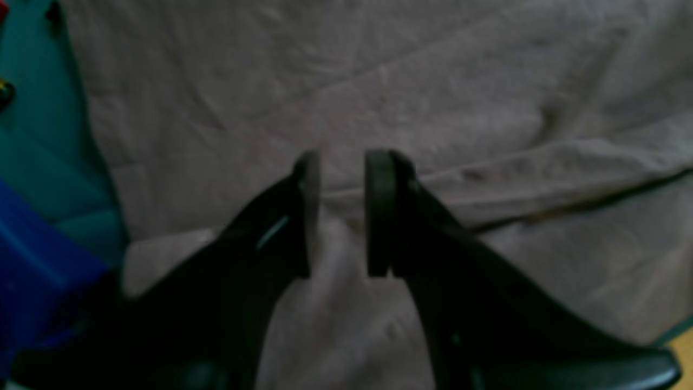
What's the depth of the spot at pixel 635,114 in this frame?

Roughly 16.6cm.

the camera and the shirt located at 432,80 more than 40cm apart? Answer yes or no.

No

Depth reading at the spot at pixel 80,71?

Depth: 17.8cm.

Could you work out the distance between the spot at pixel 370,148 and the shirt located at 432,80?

approx 5.4cm

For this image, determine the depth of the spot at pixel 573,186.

The depth is 16.6cm.

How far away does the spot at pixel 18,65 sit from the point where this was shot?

17.9cm or so.

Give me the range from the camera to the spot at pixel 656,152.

Depth: 16.5cm.

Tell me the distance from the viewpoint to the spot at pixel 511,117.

It's about 16.9cm away.

